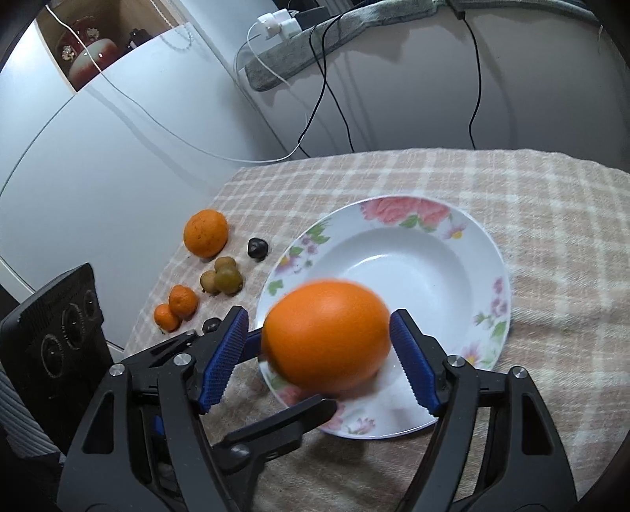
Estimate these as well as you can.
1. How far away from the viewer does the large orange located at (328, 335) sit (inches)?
Around 3.9 inches.
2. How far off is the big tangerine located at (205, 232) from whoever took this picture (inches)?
Around 12.0 inches.
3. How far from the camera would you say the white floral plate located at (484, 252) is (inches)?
Around 5.0 inches.
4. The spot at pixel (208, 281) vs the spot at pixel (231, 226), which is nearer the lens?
The spot at pixel (208, 281).
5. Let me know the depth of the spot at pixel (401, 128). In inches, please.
Around 15.9 inches.
